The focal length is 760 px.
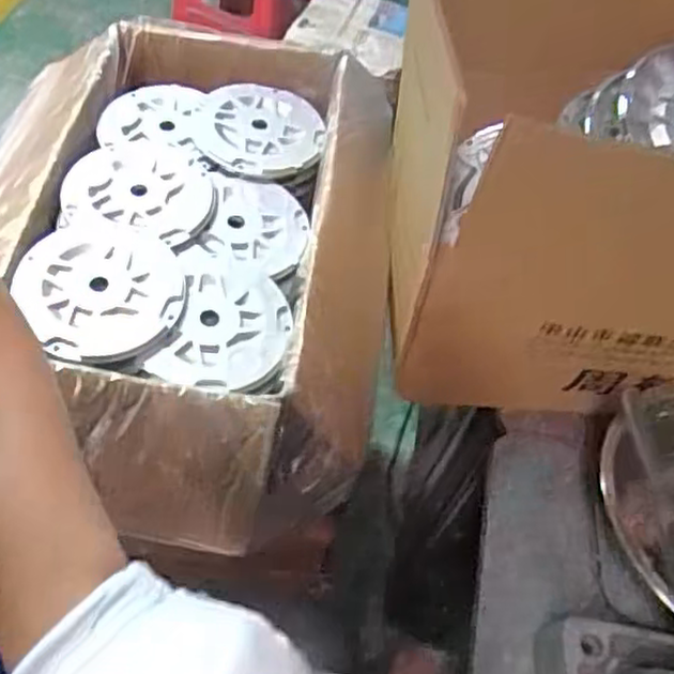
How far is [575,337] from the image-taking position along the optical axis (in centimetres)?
64.8

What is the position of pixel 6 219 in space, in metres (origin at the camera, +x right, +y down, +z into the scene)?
(-0.291, -0.103, 0.641)

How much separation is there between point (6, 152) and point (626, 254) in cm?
59.3

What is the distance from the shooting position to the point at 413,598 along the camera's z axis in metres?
0.98

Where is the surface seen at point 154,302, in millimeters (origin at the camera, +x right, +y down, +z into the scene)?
(-151, -29, 612)

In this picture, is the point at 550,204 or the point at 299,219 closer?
the point at 550,204

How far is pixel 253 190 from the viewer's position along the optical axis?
728 mm

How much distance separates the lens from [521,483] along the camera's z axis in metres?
0.71

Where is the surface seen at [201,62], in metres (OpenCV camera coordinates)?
(-0.152, -0.304, 0.829)

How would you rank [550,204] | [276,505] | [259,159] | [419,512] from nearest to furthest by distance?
[550,204] → [276,505] → [259,159] → [419,512]

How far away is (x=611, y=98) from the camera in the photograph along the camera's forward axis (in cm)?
57.3

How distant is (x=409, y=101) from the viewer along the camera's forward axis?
28.53 inches

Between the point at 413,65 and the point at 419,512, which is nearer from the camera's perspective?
the point at 413,65

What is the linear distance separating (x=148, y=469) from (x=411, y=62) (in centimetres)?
42.0

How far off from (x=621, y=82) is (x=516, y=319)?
0.19m

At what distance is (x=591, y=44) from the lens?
2.390 feet

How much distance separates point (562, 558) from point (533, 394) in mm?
146

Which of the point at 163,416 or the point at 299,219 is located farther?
the point at 299,219

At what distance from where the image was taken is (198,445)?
554 millimetres

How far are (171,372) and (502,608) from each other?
32.2 cm

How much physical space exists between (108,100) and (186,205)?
0.17 m

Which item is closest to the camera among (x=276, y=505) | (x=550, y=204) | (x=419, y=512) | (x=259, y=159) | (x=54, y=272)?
(x=550, y=204)

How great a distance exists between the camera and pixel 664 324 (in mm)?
625
